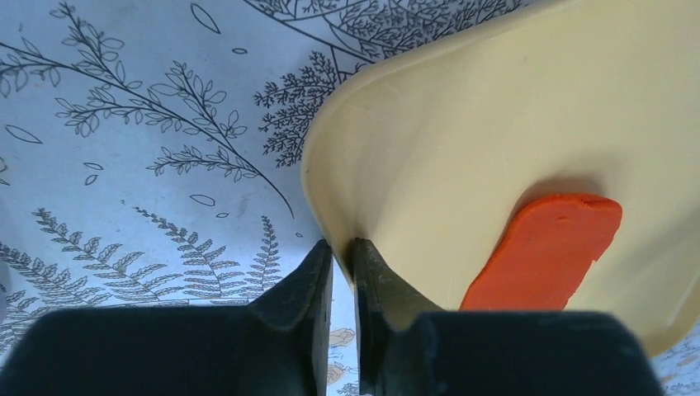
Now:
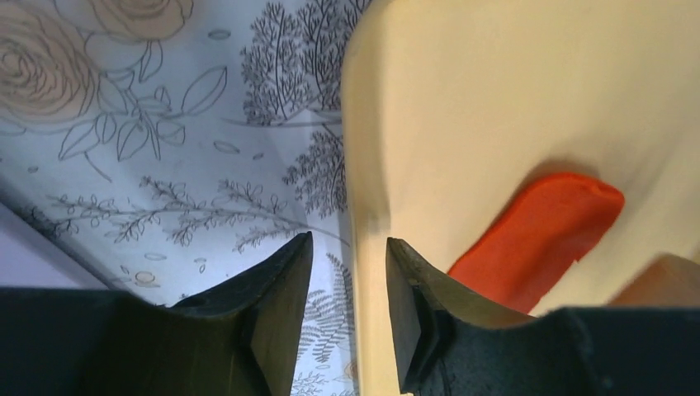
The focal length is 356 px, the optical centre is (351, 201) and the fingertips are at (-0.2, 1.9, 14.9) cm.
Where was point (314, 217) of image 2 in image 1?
[270, 161]
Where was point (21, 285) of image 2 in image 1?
out of view
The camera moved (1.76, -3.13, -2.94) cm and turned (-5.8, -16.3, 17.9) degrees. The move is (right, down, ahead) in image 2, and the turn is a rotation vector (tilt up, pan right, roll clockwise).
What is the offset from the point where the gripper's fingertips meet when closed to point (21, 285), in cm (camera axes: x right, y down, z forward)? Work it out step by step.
In image 1: out of view, so can't triangulate
Depth by eye ≈ 13.8 cm
Right of the camera ≈ -13.0 cm
Down from the camera ≈ 3.3 cm
From the fingertips = (right, down, depth) - fingertips = (-13.0, 3.3, 13.8) - (-0.2, 1.9, 14.9) = (-12.8, 1.4, -1.1) cm
If I closed now, would that point be between the fingertips? no
